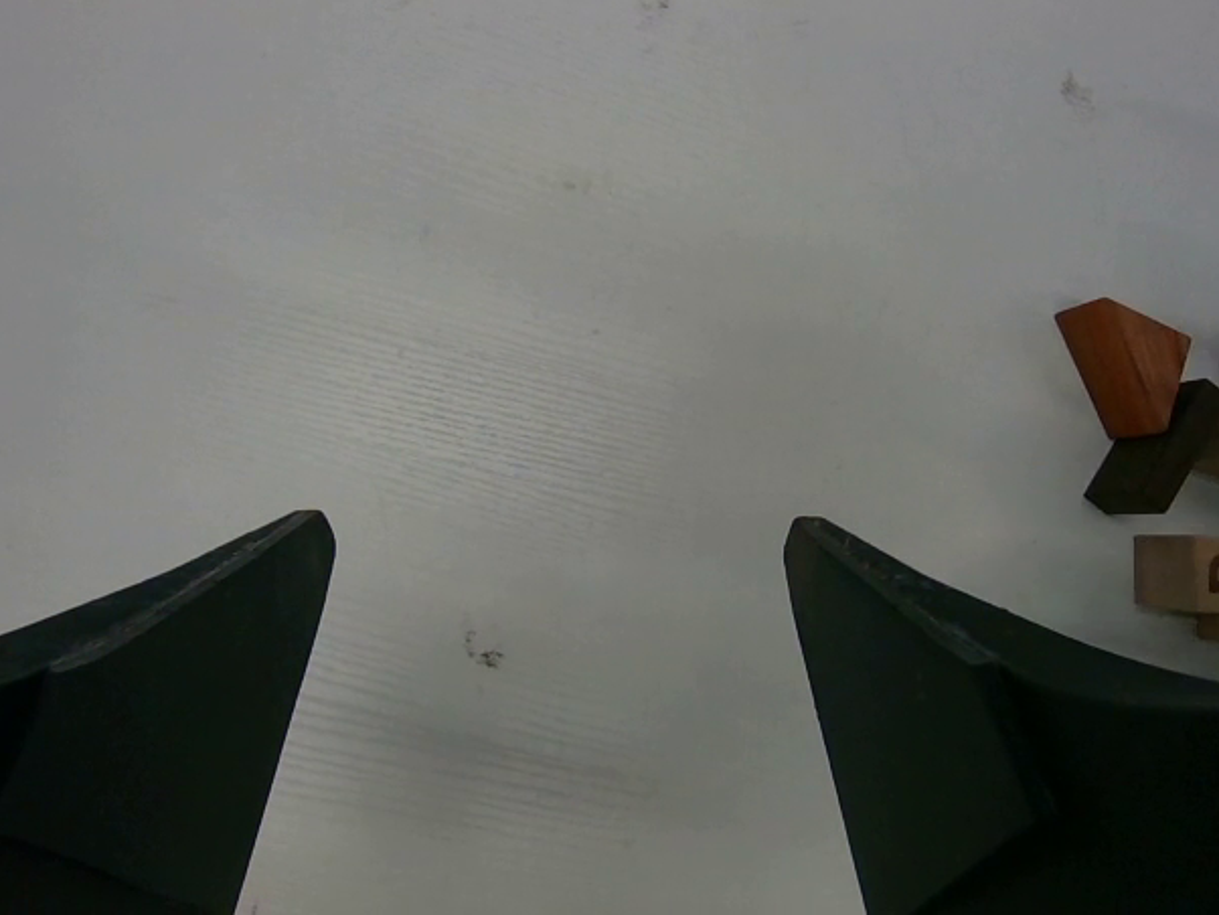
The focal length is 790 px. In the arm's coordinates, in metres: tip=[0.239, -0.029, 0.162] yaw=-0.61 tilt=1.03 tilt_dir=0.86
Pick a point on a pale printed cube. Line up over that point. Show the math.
Pale printed cube: at (1191, 571)
Going straight down, the gripper lands at: (505, 542)
Offset right in the image ~ 0.267 m
Offset up in the image ~ -0.011 m
Image right, in the arm's axes = (cos(yaw), sin(yaw)) = (cos(-0.61), sin(-0.61)) = (0.820, -0.573)
Image up, in the arm's axes = (-sin(yaw), cos(yaw)) = (0.573, 0.820)
Move = offset right * image right + offset up * image up = 0.267 * (0.820, -0.573) + (-0.011) * (0.573, 0.820) = (0.213, -0.162) m
Goal = tip + move = (0.239, -0.029) + (0.213, -0.162) = (0.452, -0.191) m
Length of the move = sqrt(0.213**2 + (-0.162)**2) = 0.268 m
Already lined up (within 0.02 m)? 0.268 >= 0.02, so no
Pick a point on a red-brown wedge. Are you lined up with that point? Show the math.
Red-brown wedge: at (1122, 359)
Going straight down, the gripper lands at: (505, 542)
Offset right in the image ~ 0.244 m
Offset up in the image ~ 0.073 m
Image right, in the arm's axes = (cos(yaw), sin(yaw)) = (cos(-0.61), sin(-0.61)) = (0.820, -0.573)
Image up, in the arm's axes = (-sin(yaw), cos(yaw)) = (0.573, 0.820)
Move = offset right * image right + offset up * image up = 0.244 * (0.820, -0.573) + 0.073 * (0.573, 0.820) = (0.242, -0.080) m
Goal = tip + move = (0.239, -0.029) + (0.242, -0.080) = (0.481, -0.109) m
Length of the move = sqrt(0.242**2 + (-0.080)**2) = 0.255 m
Lined up (within 0.02 m)? 0.255 >= 0.02, so no
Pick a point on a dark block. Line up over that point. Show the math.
Dark block: at (1157, 454)
Going straight down, the gripper lands at: (505, 542)
Offset right in the image ~ 0.255 m
Offset up in the image ~ 0.035 m
Image right, in the arm's axes = (cos(yaw), sin(yaw)) = (cos(-0.61), sin(-0.61)) = (0.820, -0.573)
Image up, in the arm's axes = (-sin(yaw), cos(yaw)) = (0.573, 0.820)
Move = offset right * image right + offset up * image up = 0.255 * (0.820, -0.573) + 0.035 * (0.573, 0.820) = (0.229, -0.117) m
Goal = tip + move = (0.239, -0.029) + (0.229, -0.117) = (0.468, -0.146) m
Length of the move = sqrt(0.229**2 + (-0.117)**2) = 0.257 m
Already lined up (within 0.02 m)? 0.257 >= 0.02, so no
